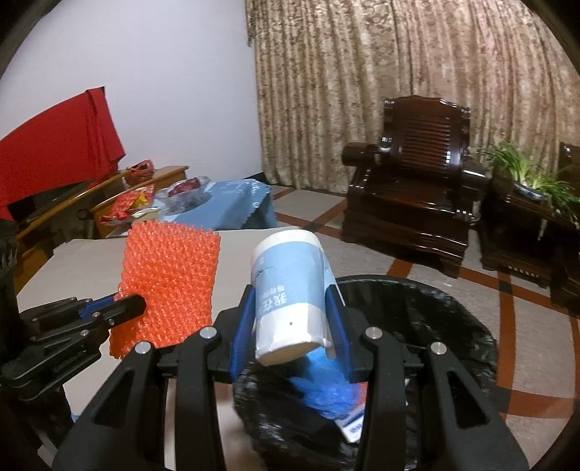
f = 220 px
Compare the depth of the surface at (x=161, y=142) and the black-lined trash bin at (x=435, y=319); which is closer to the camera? Going with the black-lined trash bin at (x=435, y=319).
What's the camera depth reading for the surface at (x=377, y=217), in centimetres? Its depth is about 122cm.
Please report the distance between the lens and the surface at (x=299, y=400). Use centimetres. Estimated at 26cm.
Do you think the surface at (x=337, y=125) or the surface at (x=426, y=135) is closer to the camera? The surface at (x=426, y=135), it seems.
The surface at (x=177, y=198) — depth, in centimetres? Maybe 80cm.
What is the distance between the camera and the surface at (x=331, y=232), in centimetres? Its depth is about 157cm.
